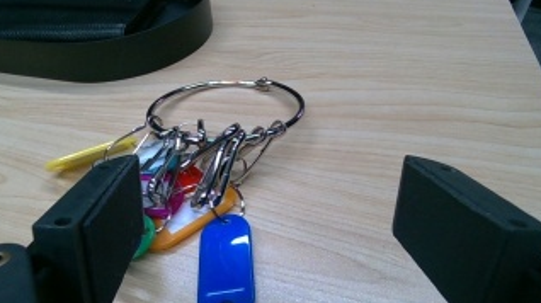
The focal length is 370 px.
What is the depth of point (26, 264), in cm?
6.1
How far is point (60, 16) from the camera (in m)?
0.308
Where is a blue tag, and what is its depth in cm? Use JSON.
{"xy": [225, 278], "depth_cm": 13.8}
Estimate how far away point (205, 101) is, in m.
0.234
